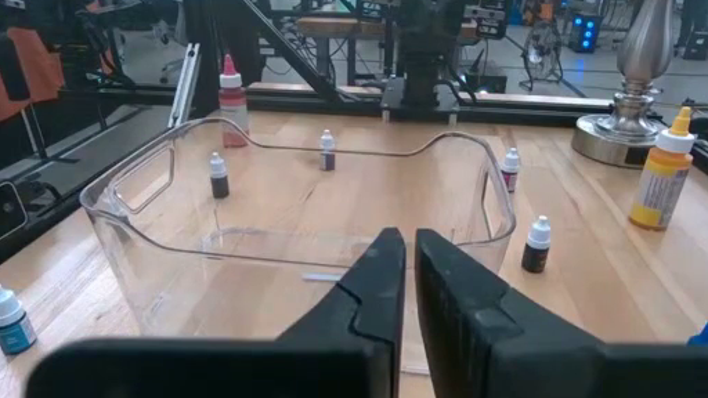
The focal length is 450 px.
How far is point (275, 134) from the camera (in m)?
0.66
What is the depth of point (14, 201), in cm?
39.0
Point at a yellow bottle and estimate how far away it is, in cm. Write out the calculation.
Pixel: (668, 165)
Opposite edges: (647, 227), (686, 108)
Apparent span = sqrt((686 - 647)^2 + (227 - 108)^2) = 125 px
Actual span ≈ 11.6 cm
Distance = focal length * actual span / apparent span = 450 * 11.6 / 125 = 41.8 cm
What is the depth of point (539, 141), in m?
0.66
